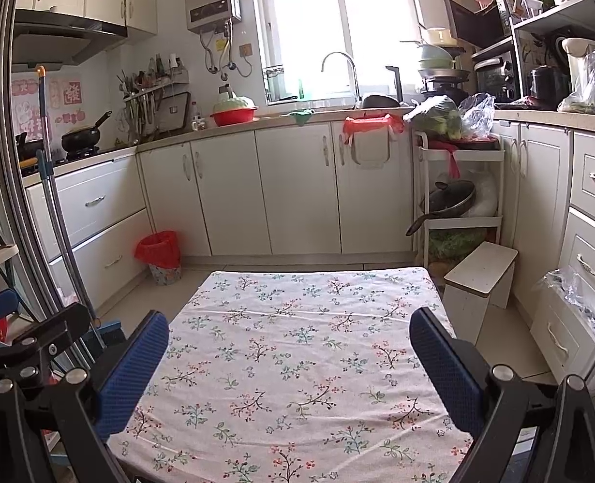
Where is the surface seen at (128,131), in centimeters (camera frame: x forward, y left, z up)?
(182.3, 123.5, 80.1)

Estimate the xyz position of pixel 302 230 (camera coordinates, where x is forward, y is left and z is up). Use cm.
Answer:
(151.7, -2.6, 5.4)

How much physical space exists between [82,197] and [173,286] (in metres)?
0.686

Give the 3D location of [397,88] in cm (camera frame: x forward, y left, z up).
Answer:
(149.6, -58.7, 87.9)

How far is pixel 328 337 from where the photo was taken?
461mm

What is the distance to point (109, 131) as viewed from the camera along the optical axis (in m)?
1.786

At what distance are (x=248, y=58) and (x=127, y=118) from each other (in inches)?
38.91

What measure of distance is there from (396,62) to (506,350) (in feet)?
5.499

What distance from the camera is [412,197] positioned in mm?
1322

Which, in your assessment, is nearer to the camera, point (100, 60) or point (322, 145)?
point (322, 145)

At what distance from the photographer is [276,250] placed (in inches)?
62.82

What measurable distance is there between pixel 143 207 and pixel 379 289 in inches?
59.26

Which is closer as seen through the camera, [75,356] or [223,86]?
[75,356]

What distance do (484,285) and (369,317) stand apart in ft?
1.751

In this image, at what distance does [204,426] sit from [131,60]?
7.964 feet

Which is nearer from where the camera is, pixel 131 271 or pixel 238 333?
pixel 238 333

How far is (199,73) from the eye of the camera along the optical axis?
1.734 m

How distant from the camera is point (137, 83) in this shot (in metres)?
1.734

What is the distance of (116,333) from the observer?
0.859 metres

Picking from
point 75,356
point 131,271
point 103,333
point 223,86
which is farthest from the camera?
point 223,86

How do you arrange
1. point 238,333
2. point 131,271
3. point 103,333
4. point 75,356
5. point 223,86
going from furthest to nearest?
point 223,86, point 131,271, point 103,333, point 75,356, point 238,333

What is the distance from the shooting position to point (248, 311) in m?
0.554

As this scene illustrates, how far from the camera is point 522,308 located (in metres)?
0.877
